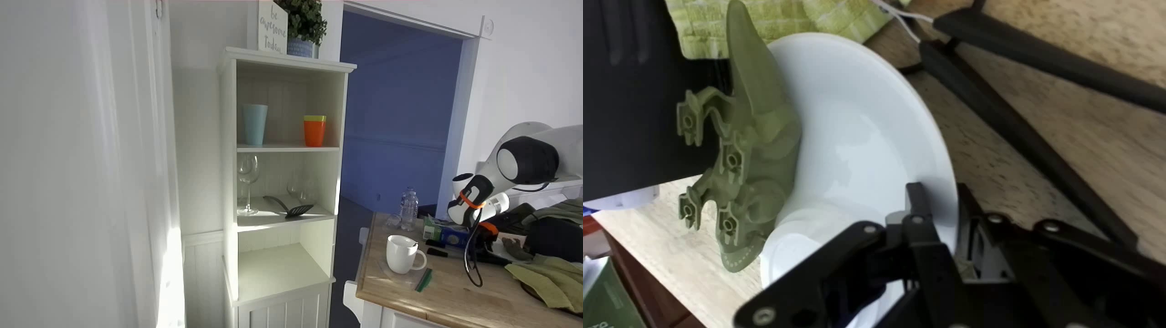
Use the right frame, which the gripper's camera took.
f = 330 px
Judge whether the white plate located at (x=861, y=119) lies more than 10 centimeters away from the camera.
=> yep
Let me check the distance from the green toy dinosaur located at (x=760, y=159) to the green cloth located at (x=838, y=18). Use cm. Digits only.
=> 8.1
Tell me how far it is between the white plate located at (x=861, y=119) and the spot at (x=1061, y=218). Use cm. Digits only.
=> 11.0
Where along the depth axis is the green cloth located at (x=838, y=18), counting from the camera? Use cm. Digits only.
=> 16.4
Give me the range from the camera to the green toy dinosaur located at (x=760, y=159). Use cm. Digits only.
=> 17.0
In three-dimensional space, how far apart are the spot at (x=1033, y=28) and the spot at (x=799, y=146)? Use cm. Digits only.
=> 13.2
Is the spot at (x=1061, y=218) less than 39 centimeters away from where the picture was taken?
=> yep
